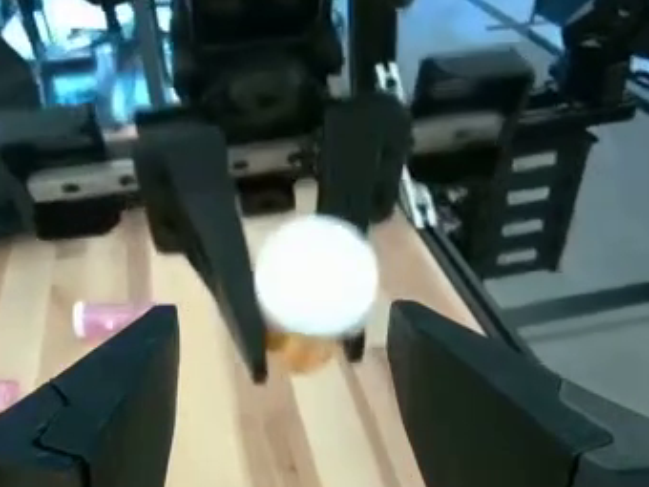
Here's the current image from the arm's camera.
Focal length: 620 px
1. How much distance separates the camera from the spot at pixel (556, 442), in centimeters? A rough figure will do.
The spot at pixel (556, 442) sits about 7 cm away.
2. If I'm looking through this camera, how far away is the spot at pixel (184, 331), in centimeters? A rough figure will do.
The camera is 46 cm from the spot at pixel (184, 331).
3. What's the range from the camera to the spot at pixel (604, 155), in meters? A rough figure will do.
About 2.30 m.
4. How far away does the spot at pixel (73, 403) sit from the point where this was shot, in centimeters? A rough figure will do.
The depth is 7 cm.
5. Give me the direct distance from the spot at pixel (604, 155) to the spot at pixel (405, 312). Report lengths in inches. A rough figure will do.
The distance is about 95 in.
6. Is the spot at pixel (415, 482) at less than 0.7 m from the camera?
yep
